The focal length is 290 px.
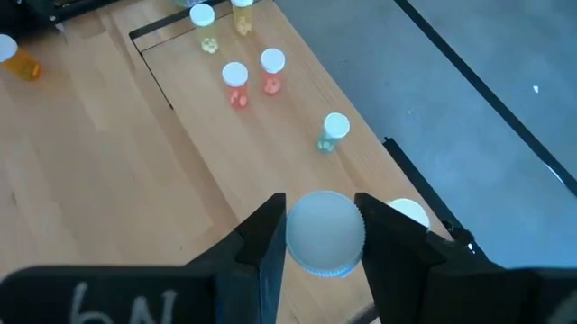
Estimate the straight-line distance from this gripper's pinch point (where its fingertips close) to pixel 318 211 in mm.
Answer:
17

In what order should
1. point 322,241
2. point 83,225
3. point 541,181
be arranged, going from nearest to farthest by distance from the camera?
point 322,241 → point 83,225 → point 541,181

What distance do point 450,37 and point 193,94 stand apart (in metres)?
1.796

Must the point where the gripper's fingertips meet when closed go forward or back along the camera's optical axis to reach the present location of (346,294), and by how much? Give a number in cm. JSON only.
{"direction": "forward", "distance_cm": 18.9}

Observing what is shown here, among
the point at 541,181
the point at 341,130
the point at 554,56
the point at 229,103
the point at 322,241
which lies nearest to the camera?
the point at 322,241

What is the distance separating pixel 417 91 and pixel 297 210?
1.636 m

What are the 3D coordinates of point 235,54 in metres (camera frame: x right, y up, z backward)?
(-0.066, 0.143, -0.384)

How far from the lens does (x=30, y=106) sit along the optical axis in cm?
48.6

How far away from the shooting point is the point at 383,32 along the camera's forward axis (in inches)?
63.50

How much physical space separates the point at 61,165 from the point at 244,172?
0.336 m

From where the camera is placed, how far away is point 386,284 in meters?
0.076

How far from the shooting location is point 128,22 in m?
0.550

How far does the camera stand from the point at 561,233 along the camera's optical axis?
4.506 ft

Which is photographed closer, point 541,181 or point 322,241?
point 322,241

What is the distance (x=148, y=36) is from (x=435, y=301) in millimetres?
429

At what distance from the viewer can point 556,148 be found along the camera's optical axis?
150.3cm

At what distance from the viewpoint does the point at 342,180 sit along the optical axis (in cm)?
34.9

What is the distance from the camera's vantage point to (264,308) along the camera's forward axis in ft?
0.241

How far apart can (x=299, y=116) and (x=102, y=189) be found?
13.30 inches

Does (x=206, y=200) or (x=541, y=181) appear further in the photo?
(x=541, y=181)

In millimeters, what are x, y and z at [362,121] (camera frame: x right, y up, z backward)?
(99, 52, -371)

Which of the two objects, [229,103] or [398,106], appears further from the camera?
[398,106]

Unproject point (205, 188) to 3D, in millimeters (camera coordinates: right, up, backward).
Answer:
(-131, -43, -473)

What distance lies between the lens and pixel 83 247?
43.0cm

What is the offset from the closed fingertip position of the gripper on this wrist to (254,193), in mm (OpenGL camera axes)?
(-46, -17, -225)

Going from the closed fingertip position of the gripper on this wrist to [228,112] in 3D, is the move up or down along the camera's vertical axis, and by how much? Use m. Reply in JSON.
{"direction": "up", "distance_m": 0.079}

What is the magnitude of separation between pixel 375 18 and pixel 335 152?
157.7 centimetres
